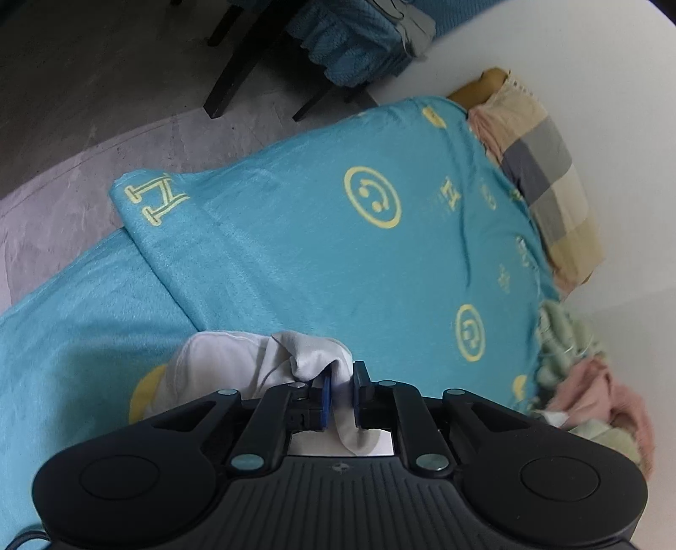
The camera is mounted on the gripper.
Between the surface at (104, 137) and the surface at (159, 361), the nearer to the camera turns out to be the surface at (159, 361).
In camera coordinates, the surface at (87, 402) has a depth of 4.5 inches.
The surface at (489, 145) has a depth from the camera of 27.2 inches.
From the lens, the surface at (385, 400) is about 4.1 inches away.
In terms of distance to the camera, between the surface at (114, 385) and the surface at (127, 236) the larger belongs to the surface at (127, 236).
